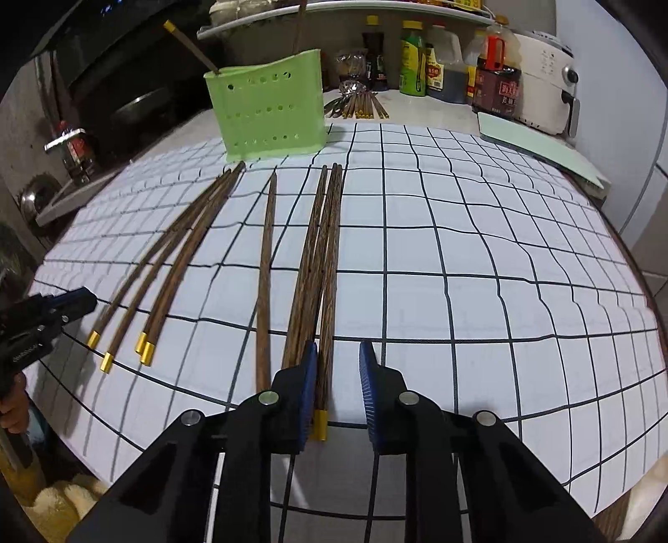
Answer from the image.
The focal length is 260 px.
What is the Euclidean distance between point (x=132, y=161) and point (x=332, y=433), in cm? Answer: Looks like 71.4 centimeters.
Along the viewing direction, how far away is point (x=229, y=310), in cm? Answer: Close to 15.4 centimeters.
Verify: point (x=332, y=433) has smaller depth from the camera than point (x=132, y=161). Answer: yes
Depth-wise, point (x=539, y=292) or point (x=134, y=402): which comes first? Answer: Going with point (x=134, y=402).
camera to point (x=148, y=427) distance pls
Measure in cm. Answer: Around 10.6 centimeters.
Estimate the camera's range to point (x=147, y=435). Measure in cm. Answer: 10.2 centimeters or so.
